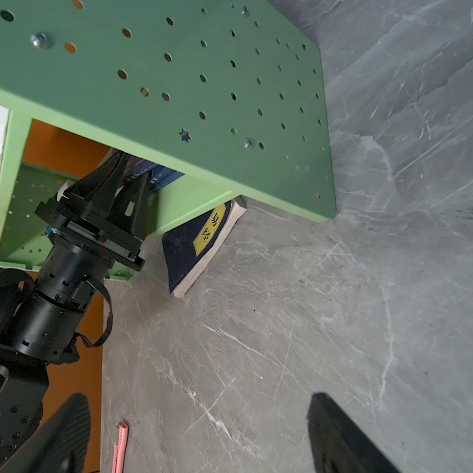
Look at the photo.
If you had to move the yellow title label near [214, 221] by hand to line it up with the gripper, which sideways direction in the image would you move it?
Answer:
left
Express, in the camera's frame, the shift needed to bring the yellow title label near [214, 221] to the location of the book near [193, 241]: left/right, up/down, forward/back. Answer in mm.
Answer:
31 millimeters left, 29 millimeters down and 40 millimeters forward
